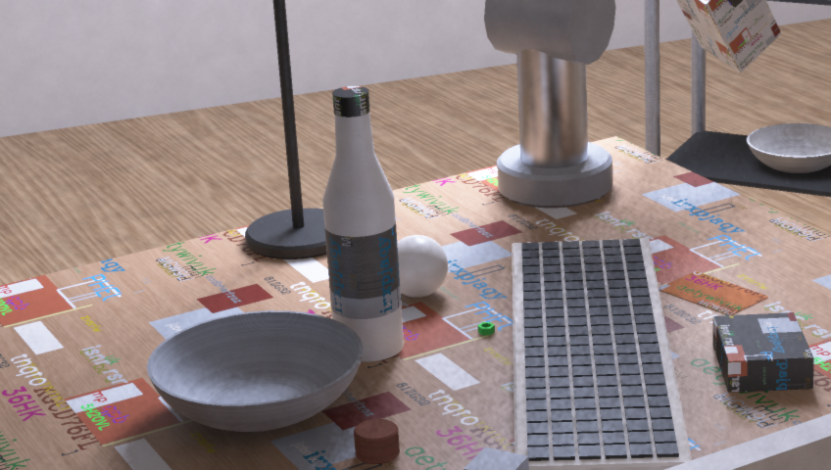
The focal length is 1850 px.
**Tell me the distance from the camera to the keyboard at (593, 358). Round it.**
1.5 meters

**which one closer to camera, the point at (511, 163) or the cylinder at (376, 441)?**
The cylinder at (376, 441)

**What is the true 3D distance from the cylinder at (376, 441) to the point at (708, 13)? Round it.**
0.9 meters

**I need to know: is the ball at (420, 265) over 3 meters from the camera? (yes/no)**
No

